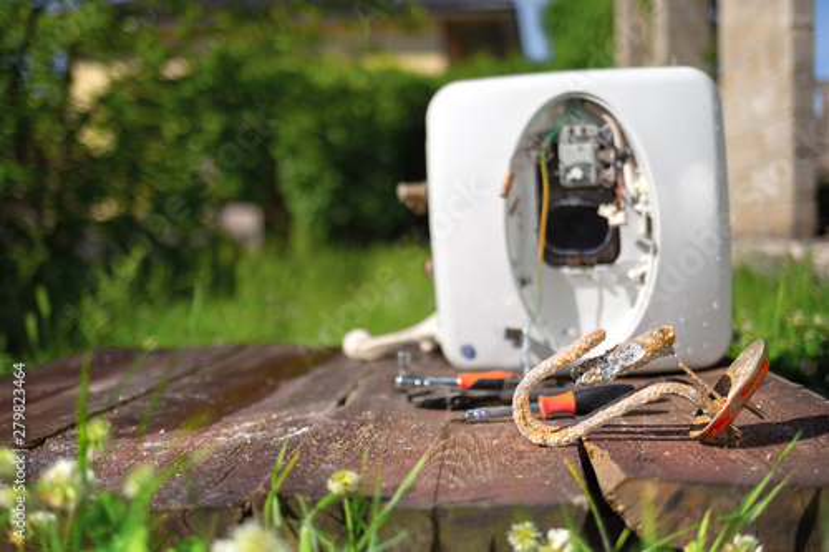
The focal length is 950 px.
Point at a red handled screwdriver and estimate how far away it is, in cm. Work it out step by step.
Pixel: (562, 401)
Edges: (466, 418), (635, 388)
Size in the image = √((635 − 466)² + (418 − 388)²) = 172 px
Real size ≈ 17.0 cm
Distance from the camera = focal length × real size ÷ size in the image = 950 × 17.0 ÷ 172 = 93.9 cm
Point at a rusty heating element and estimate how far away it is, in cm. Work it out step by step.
Pixel: (629, 360)
Edges: (513, 397), (761, 380)
Size in the image = √((761 − 513)² + (397 − 380)²) = 249 px
Real size ≈ 22.1 cm
Distance from the camera = focal length × real size ÷ size in the image = 950 × 22.1 ÷ 249 = 84.3 cm
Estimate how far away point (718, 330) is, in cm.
104.5
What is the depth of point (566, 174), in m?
1.073
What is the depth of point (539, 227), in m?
1.091
